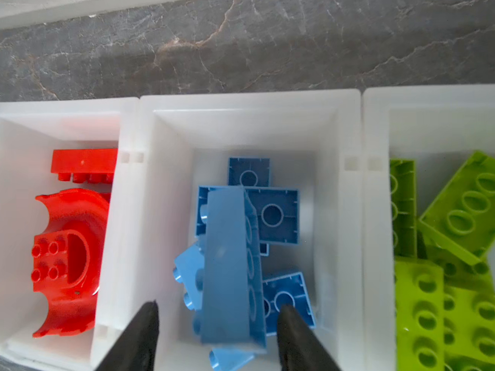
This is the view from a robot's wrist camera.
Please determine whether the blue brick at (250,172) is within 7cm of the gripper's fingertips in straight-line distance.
no
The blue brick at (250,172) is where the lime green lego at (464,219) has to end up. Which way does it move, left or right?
left
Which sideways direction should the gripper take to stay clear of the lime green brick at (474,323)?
left
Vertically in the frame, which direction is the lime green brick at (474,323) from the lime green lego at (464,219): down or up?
down
